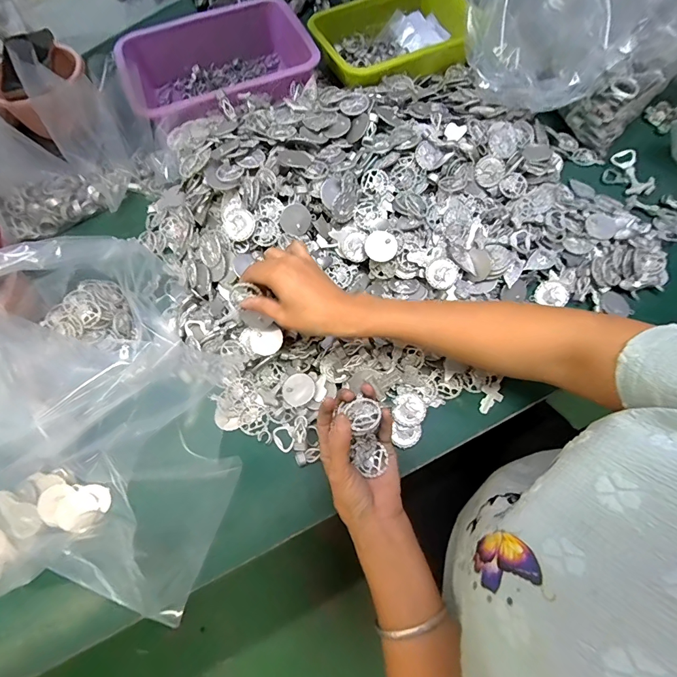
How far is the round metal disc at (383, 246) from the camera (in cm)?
45.4
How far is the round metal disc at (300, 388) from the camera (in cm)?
43.8
